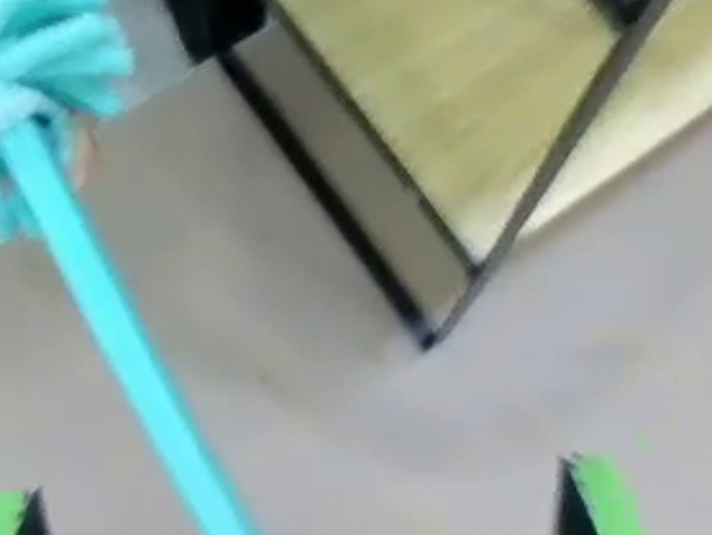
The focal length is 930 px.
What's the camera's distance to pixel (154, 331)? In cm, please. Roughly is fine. 48 cm.
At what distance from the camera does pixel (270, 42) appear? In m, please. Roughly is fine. Around 0.52 m.
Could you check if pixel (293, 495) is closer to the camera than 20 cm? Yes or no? No.
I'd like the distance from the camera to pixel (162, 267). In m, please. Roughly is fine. Depth: 0.49 m.
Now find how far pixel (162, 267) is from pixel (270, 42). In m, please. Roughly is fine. They're about 0.15 m apart.
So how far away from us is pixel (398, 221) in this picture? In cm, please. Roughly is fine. Depth: 50 cm.
